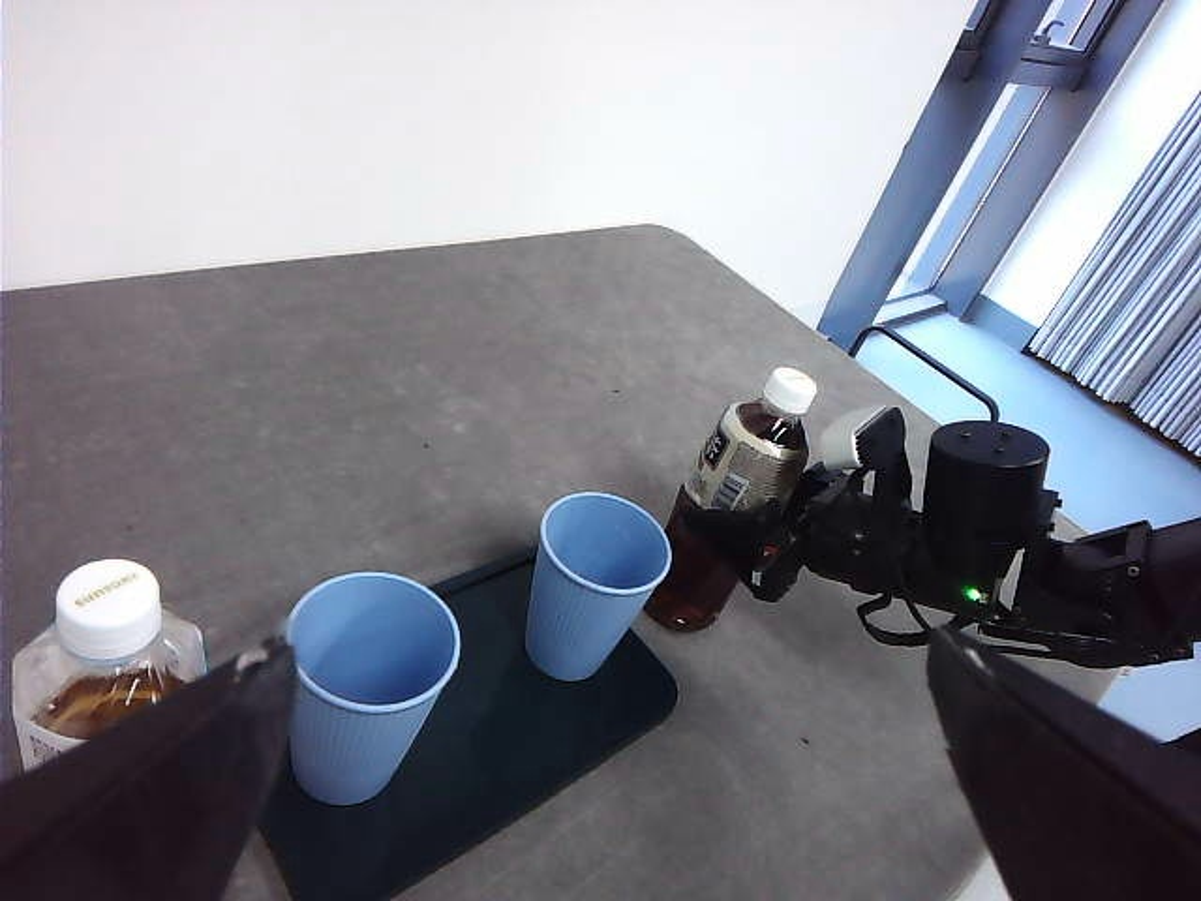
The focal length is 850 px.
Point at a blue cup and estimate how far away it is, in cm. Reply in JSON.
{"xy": [372, 637], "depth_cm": 46.2}
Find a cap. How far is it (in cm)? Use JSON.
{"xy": [106, 605], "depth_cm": 27.7}
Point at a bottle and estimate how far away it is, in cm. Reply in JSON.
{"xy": [753, 458], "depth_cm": 53.7}
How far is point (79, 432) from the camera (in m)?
0.611
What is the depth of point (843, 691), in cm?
64.7
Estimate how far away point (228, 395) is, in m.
0.687
